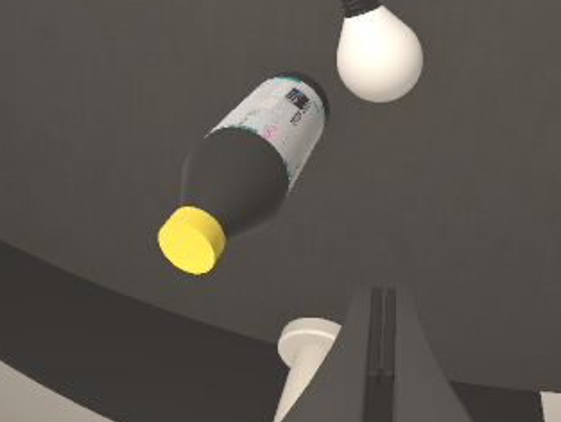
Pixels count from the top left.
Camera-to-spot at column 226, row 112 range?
37.8 cm
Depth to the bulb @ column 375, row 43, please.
25.9 cm
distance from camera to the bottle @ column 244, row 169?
23.8 cm
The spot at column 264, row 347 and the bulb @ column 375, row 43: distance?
54.2 cm
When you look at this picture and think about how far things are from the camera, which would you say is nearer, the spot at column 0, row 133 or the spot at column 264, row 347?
the spot at column 0, row 133
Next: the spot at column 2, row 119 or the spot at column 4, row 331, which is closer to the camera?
the spot at column 2, row 119
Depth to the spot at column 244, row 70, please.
35.3 cm
